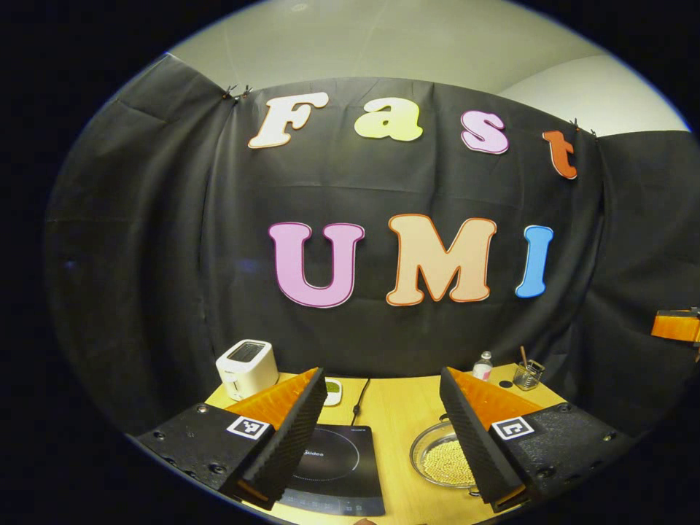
- Estimate the real-world distance between the point at x=383, y=292 and the point at x=494, y=397. No need to be exact.
- 61 centimetres
- Let me know whether the point at x=494, y=340 is farther from the camera than 200 centimetres. (yes/no)
- No
- distance camera the point at x=383, y=292
No need to be exact.
- 69 centimetres
- Which has more distance from the camera: the point at x=251, y=285 or the point at x=494, y=397?
- The point at x=251, y=285
- From this vantage point, how far off is the point at x=331, y=289? No need to be exact.
- 71 centimetres
- the camera and the point at x=299, y=244 less than 34 centimetres apart? (yes/no)
- No
